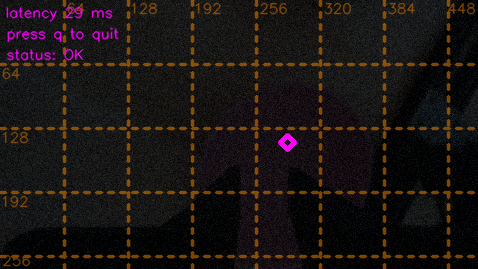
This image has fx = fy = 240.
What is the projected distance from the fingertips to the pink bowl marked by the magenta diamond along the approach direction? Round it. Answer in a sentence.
The pink bowl marked by the magenta diamond lies ahead of the gripper tips, along the gripper axis, by 0.13 m.

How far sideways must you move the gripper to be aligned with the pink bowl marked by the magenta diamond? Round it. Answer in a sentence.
Measured sideways from the fingers, the position of the pink bowl marked by the magenta diamond is 0.04 m to the right.

